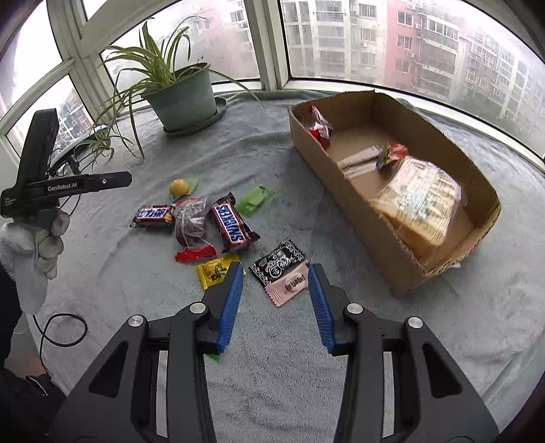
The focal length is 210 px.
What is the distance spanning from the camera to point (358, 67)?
0.34m

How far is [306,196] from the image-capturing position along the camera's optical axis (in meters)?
0.24

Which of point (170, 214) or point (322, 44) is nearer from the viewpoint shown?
point (170, 214)

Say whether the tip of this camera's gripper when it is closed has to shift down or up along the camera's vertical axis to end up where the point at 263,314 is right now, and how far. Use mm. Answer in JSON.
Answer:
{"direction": "down", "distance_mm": 51}

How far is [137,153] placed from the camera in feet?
1.23

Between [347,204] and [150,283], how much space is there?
23.0 centimetres

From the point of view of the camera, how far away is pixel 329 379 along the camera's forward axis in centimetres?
13.0

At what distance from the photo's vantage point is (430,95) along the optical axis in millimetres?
309

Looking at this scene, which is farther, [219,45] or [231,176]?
[219,45]

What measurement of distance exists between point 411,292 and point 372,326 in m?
0.14

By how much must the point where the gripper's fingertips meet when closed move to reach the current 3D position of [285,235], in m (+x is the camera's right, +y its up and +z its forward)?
(0.011, 0.016, 0.086)

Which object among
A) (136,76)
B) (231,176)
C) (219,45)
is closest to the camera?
(231,176)

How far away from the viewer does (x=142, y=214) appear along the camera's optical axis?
241mm

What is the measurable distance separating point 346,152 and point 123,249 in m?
0.34

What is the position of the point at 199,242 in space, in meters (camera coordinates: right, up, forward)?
(-0.077, -0.027, 0.207)

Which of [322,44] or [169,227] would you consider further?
[322,44]

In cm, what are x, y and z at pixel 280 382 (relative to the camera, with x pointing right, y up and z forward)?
(0.6, -14.0, 13.5)

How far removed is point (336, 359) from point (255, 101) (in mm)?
466

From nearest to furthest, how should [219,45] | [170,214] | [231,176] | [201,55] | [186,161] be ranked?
[170,214]
[231,176]
[186,161]
[219,45]
[201,55]

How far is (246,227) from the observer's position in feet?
0.69

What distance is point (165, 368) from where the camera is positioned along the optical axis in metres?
0.15

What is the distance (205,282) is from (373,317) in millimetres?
165

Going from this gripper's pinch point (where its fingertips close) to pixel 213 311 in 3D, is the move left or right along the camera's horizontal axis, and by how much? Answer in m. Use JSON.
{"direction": "left", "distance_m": 0.025}

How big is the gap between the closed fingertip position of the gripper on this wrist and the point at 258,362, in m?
0.09

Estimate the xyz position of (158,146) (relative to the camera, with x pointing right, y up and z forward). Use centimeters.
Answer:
(-23.9, 14.3, 37.1)

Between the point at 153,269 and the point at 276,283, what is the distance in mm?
147

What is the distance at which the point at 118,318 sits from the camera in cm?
17.9
